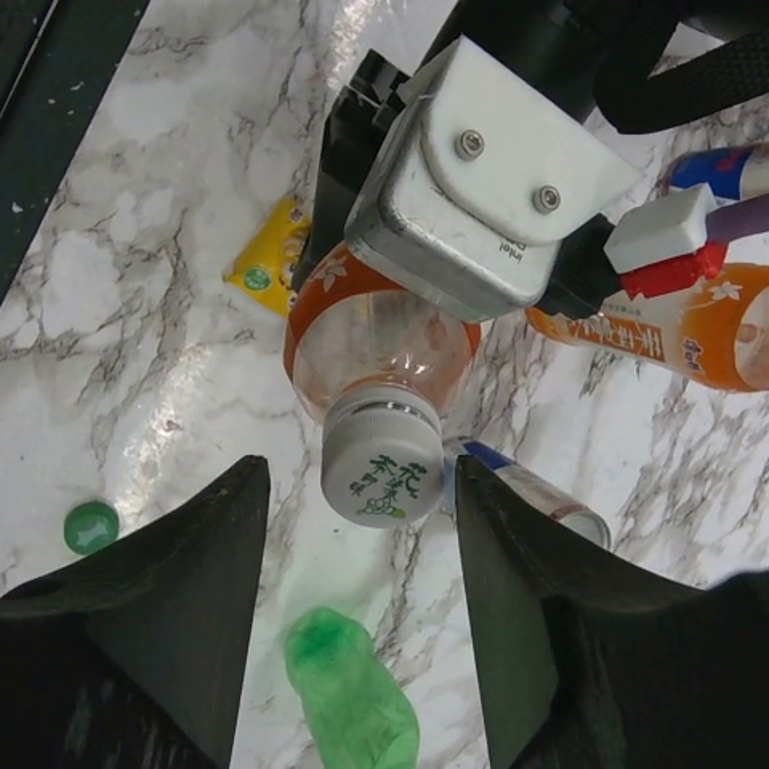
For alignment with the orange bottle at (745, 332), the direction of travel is right.
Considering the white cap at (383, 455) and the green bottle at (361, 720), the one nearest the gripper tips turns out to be the white cap.
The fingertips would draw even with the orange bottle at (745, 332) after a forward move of twelve centimetres.
